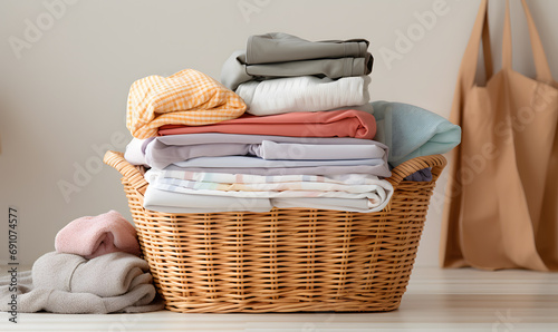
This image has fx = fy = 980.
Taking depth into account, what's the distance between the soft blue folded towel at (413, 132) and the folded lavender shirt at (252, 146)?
roughly 0.27 m

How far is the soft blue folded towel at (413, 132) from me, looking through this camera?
Depth: 1.60 m.

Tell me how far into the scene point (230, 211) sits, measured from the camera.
1.51 m.

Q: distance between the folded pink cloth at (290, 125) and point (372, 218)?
It's about 0.20 m.

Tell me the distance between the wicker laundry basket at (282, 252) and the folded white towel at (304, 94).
They're about 0.25 m apart.

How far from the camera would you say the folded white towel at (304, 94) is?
1.54 m.

